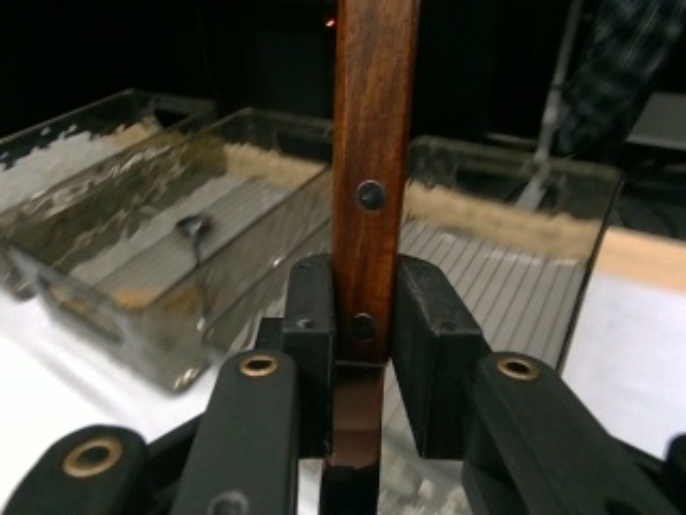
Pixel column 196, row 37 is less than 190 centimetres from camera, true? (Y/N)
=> Y
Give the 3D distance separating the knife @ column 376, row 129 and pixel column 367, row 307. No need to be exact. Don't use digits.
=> three centimetres
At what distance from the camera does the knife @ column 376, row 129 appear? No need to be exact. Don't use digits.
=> eight centimetres
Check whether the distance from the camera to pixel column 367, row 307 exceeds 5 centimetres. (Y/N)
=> Y
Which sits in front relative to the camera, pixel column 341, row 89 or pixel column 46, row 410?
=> pixel column 341, row 89
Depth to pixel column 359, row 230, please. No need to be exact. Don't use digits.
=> nine centimetres
